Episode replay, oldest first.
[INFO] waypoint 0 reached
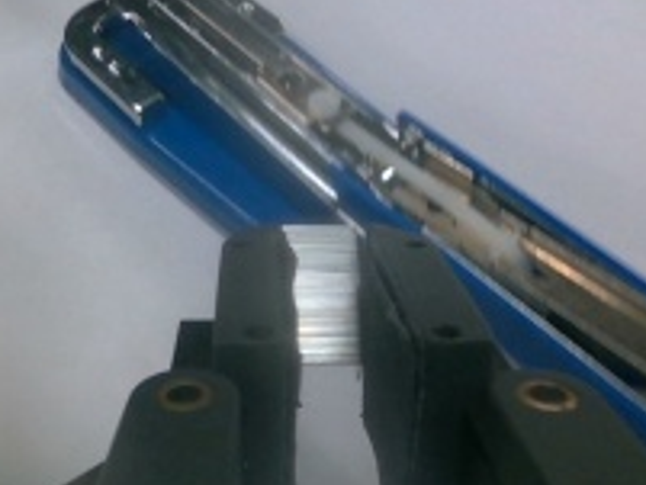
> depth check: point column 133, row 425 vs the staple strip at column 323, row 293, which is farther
The staple strip at column 323, row 293
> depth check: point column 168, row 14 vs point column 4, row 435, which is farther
Point column 168, row 14
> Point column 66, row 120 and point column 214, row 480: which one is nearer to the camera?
Point column 214, row 480
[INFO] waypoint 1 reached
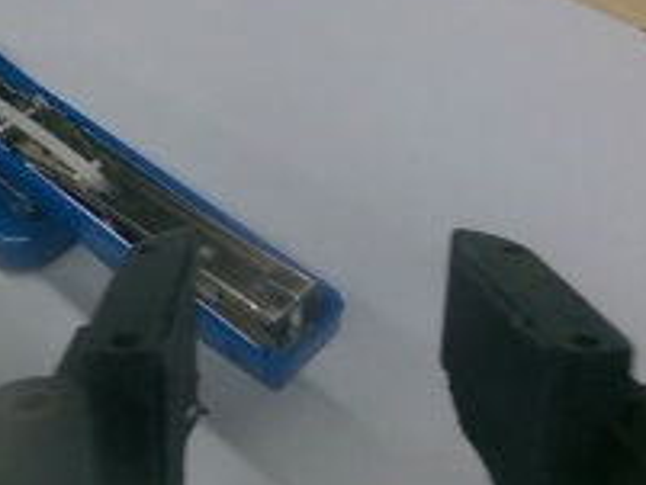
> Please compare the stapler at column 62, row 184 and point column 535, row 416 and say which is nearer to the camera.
Point column 535, row 416
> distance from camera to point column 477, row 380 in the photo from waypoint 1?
9.0 cm
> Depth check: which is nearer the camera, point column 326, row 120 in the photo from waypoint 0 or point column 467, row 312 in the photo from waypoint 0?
Point column 467, row 312 in the photo from waypoint 0
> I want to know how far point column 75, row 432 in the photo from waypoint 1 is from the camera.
6.3 cm
